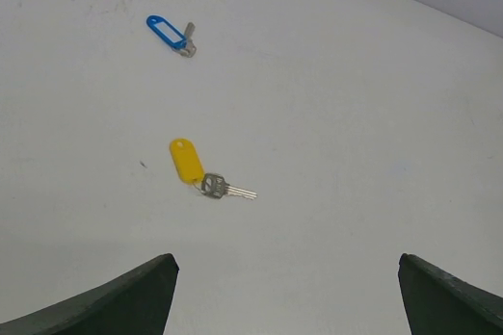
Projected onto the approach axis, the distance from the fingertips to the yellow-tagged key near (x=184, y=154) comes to 179 mm.
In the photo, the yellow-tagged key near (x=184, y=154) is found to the left of the gripper.
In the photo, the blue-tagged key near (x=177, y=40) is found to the left of the gripper.
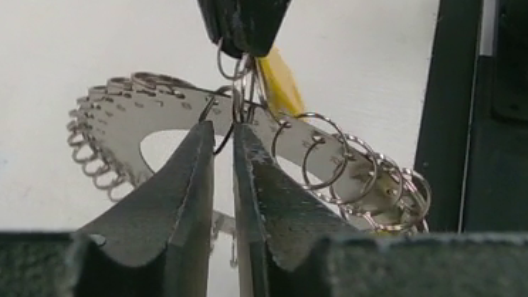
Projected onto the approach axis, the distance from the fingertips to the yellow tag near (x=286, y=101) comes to 16 mm.
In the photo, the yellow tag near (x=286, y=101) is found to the right of the gripper.
